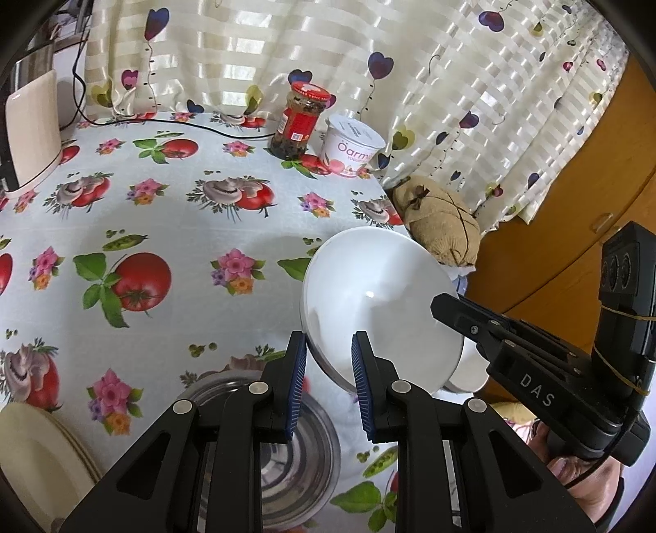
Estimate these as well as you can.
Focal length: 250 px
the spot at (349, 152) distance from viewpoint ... 39.8 centimetres.
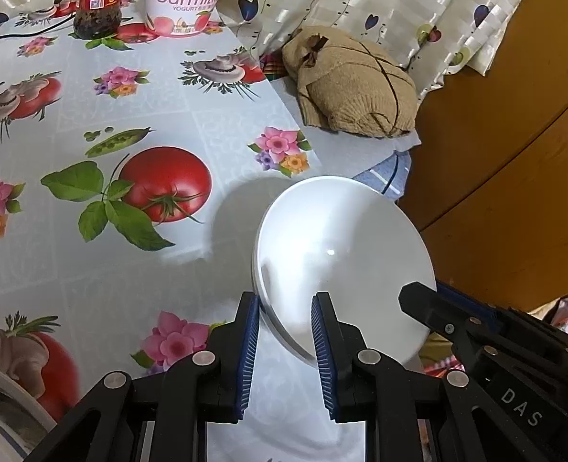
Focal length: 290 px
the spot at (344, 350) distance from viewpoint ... 8.3 centimetres.
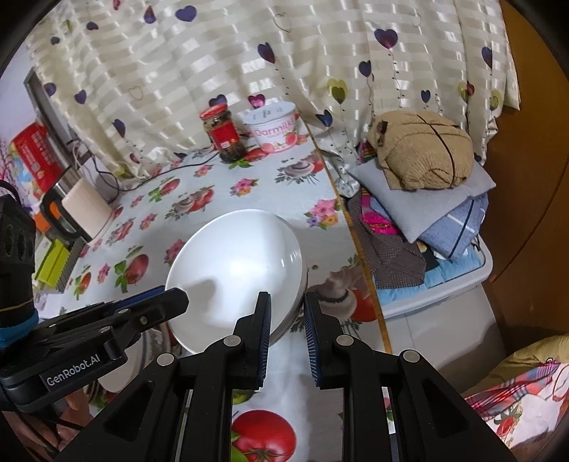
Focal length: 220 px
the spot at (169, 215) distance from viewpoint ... 41.7 centimetres.
